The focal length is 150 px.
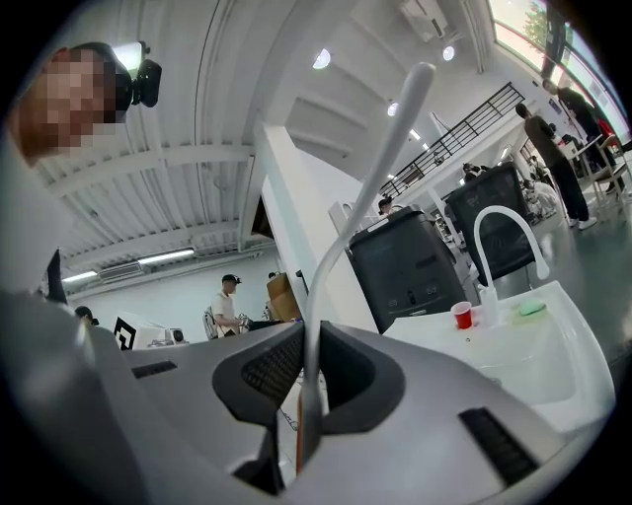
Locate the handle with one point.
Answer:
[381,185]

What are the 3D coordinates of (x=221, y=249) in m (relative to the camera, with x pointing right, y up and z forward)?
(-2.485, 0.016, 3.552)

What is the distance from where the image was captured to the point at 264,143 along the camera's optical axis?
111.0cm

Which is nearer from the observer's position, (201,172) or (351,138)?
(201,172)

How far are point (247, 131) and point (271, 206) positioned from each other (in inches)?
39.22

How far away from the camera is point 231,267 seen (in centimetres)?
367.1

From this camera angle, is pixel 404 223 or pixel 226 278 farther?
pixel 226 278

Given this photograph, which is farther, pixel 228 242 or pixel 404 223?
pixel 228 242

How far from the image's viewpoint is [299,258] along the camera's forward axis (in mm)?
954

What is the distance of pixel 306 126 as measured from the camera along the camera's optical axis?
385.8 cm

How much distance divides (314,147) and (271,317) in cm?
539.8

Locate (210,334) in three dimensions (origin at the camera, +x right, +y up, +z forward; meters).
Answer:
(-1.289, -1.046, 1.458)

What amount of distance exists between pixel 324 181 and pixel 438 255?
2373mm

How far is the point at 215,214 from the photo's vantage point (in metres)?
2.414

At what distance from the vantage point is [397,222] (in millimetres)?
768

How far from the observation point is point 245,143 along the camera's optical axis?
146.6 cm

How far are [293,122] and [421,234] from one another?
15.758 feet

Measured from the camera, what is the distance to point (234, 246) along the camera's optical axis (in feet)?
12.082
